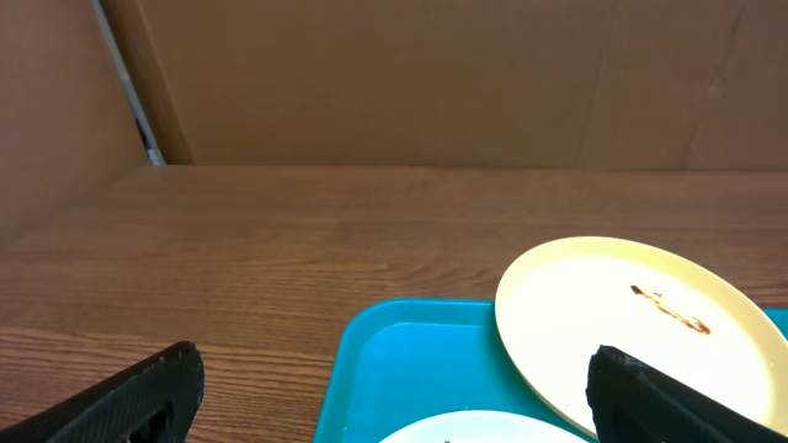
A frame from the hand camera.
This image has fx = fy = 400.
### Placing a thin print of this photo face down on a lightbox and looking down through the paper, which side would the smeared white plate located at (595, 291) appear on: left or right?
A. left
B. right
A.

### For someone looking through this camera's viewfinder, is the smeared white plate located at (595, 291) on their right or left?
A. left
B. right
B.

